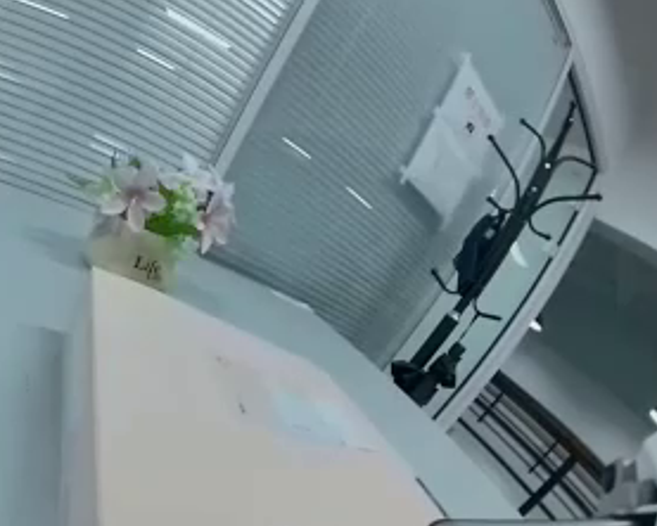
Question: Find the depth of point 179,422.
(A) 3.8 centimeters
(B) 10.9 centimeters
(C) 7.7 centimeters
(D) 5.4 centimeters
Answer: (B) 10.9 centimeters

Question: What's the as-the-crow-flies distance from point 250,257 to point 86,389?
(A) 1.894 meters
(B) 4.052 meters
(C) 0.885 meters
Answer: (C) 0.885 meters

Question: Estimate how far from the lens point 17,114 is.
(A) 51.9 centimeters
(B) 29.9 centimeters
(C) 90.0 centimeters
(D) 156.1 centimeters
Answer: (A) 51.9 centimeters

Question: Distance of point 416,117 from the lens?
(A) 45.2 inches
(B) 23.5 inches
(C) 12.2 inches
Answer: (A) 45.2 inches

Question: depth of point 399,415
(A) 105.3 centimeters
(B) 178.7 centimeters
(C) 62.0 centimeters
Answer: (C) 62.0 centimeters

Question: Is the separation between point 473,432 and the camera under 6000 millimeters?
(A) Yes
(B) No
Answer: (A) Yes

